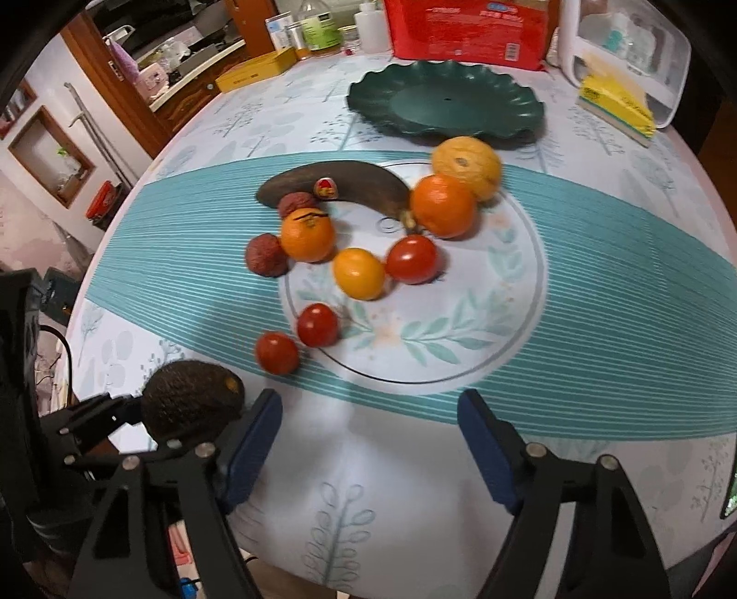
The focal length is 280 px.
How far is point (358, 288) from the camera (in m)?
0.169
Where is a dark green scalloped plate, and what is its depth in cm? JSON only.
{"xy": [449, 98], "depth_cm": 26.1}
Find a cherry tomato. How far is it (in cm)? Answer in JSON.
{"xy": [318, 321], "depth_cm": 16.5}
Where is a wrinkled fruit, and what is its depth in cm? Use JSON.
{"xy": [267, 258], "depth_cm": 18.7}
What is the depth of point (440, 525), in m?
0.129
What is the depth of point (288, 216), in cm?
18.6
